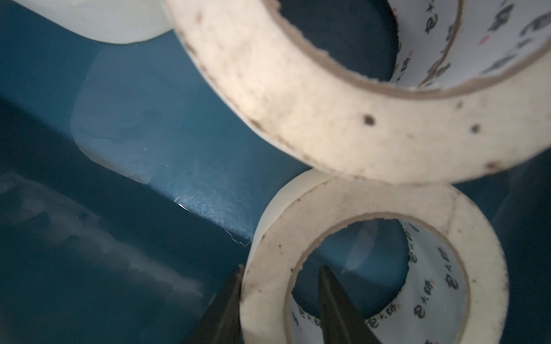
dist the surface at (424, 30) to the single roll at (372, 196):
7 cm
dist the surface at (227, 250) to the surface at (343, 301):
7 cm
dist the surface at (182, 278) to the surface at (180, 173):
6 cm
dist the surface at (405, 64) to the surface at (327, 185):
7 cm
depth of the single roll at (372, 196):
8 cm
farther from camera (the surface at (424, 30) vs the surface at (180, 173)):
The surface at (180, 173)
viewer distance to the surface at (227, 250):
12 cm
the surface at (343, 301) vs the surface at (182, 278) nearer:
The surface at (343, 301)
